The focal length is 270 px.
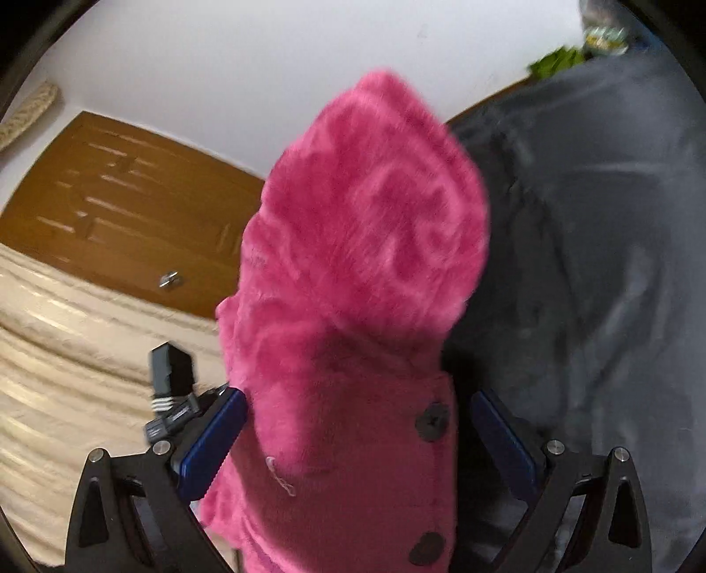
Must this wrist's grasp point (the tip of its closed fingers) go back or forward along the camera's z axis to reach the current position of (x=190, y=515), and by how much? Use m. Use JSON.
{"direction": "back", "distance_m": 0.090}

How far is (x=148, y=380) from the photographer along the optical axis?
749 mm

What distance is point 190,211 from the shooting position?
1.106 meters

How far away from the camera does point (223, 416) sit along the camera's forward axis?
0.083 meters

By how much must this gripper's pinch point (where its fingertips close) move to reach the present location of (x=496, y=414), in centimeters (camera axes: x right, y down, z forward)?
(4.6, -0.1, -5.2)

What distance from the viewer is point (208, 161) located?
1212mm

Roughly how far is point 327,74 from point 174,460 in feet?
4.465

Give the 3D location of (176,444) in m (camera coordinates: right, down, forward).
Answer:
(-0.053, 0.041, 0.061)

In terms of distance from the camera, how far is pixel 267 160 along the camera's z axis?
134.3 cm

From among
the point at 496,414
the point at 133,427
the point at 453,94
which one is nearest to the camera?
the point at 496,414

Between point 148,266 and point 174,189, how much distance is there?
447 millimetres

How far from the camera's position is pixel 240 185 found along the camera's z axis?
1.332 meters

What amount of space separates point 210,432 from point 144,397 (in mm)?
996

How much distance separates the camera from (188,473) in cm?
5.4

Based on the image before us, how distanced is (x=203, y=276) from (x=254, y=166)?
749 millimetres

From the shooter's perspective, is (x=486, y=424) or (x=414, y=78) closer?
(x=486, y=424)

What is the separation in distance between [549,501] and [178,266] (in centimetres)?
129.4

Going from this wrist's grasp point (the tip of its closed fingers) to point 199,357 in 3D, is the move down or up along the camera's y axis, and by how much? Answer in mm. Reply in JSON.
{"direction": "down", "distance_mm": 142}

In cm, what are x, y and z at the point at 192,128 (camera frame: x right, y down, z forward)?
(-89.1, -98.5, 106.5)

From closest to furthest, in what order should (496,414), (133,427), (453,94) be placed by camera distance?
(496,414) → (133,427) → (453,94)

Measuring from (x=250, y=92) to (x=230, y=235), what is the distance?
74.3cm

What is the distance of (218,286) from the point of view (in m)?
1.137

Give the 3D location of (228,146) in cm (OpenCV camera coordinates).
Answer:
(-70.8, -90.9, 122.4)

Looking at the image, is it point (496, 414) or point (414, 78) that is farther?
point (414, 78)

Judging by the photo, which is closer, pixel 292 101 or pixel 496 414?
pixel 496 414

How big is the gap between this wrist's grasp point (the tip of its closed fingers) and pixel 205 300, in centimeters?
114.8

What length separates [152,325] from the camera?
0.806 meters
